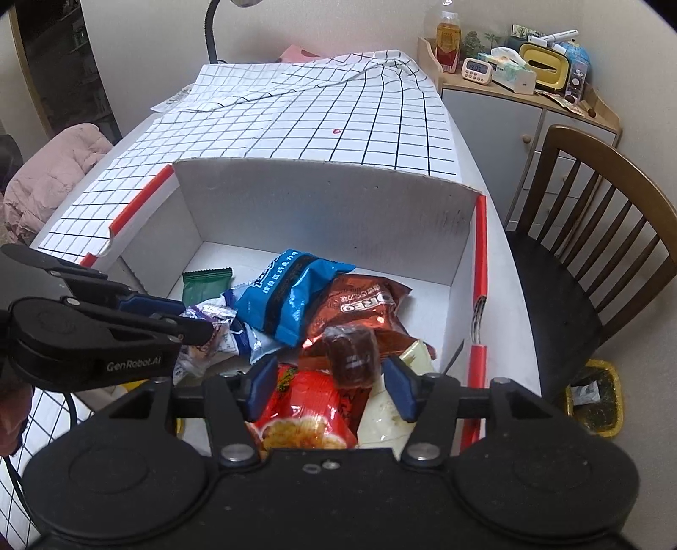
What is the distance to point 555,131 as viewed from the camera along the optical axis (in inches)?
21.27

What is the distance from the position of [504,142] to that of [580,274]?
1.350ft

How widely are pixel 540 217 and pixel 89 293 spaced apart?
98.6 cm

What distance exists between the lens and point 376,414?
0.167 m

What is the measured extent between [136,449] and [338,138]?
517 millimetres

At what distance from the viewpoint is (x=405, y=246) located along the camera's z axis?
10.48 inches

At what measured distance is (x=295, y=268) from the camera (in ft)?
0.782

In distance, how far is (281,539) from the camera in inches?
1.40

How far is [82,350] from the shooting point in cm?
8.5

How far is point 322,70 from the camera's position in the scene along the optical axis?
0.712 m

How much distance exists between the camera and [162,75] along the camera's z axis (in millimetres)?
885

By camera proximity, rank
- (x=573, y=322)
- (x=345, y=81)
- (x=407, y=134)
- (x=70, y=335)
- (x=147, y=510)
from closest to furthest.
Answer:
(x=147, y=510) < (x=70, y=335) < (x=407, y=134) < (x=573, y=322) < (x=345, y=81)

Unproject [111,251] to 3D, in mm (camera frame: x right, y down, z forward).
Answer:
(-185, -30, 215)

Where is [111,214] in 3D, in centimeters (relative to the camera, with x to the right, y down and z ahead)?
(-36.2, -12.0, 41.2)

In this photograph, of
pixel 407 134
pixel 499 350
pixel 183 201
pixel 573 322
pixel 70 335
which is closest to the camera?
pixel 70 335

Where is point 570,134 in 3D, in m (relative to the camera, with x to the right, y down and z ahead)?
(0.556, -0.359, 0.513)

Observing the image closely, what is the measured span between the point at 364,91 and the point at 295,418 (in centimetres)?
71.9

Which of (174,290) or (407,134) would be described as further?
(407,134)

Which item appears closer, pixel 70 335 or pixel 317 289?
pixel 70 335

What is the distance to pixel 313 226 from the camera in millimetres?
281

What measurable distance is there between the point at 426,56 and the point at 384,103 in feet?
1.065

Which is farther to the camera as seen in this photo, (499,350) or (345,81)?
(345,81)

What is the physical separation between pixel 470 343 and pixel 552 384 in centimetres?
55.4
